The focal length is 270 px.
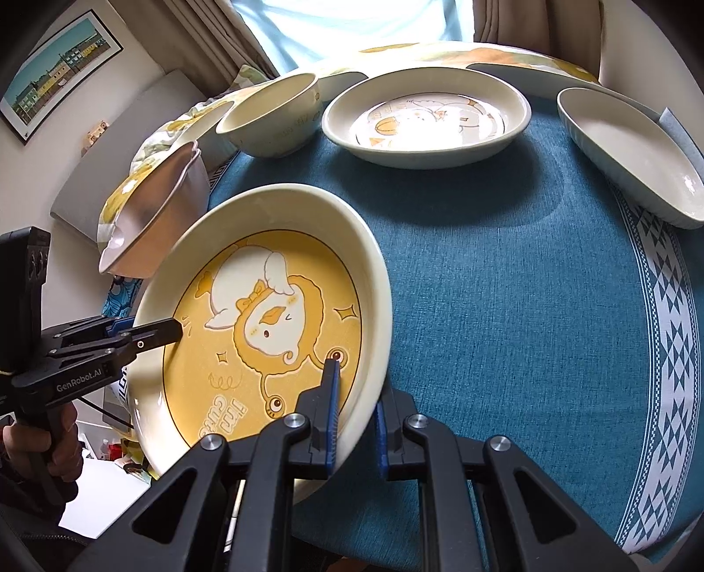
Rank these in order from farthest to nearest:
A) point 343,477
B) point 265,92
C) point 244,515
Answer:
point 265,92, point 343,477, point 244,515

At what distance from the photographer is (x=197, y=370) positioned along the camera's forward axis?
0.157 meters

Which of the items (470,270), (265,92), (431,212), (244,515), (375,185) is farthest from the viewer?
(265,92)

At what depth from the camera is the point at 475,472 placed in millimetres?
63

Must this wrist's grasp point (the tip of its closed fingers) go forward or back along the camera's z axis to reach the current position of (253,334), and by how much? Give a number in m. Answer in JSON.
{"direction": "forward", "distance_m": 0.024}

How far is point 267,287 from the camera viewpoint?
0.164 meters

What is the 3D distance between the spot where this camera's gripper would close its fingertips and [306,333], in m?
0.034

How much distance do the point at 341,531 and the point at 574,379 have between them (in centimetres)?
13.5

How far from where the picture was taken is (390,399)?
3.51 inches

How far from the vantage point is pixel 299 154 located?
0.232m

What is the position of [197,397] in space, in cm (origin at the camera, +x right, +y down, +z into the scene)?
(-10.2, 6.4, 14.8)

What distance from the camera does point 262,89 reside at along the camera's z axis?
22.9 centimetres

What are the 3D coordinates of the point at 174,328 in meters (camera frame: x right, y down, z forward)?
(-0.130, 0.020, 0.167)

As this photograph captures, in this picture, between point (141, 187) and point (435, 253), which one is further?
point (141, 187)

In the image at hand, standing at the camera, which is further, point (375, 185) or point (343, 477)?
point (375, 185)

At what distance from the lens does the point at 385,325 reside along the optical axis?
0.099 metres

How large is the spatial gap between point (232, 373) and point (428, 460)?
0.126 meters

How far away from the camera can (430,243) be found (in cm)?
14.8

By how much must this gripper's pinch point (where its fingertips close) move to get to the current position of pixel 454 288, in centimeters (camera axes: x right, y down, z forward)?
(5.2, -4.3, 0.3)

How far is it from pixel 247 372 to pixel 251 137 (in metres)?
0.198

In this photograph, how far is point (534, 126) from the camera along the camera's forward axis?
0.524 ft

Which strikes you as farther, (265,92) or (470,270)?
(265,92)

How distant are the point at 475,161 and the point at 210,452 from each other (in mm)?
205

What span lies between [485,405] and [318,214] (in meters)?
0.132

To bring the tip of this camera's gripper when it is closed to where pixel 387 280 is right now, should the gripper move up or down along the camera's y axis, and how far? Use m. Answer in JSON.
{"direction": "up", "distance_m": 0.044}

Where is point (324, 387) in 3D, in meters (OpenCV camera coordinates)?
(-0.010, 0.033, 0.099)

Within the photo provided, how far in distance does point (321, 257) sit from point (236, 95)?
4.380ft
